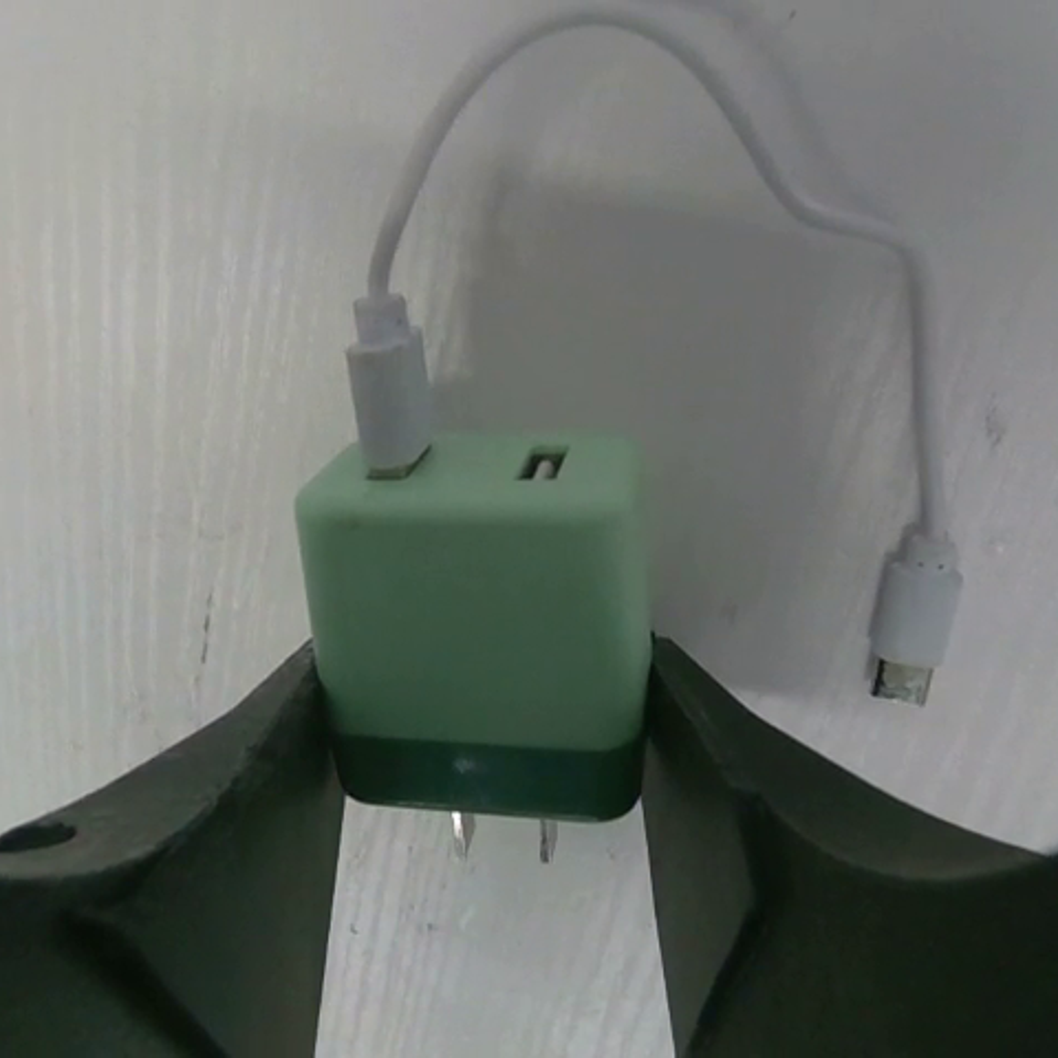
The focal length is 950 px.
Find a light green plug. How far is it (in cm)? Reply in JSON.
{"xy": [474, 563], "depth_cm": 11.1}
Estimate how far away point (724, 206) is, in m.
0.132
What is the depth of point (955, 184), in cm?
12.6
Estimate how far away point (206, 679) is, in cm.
17.4
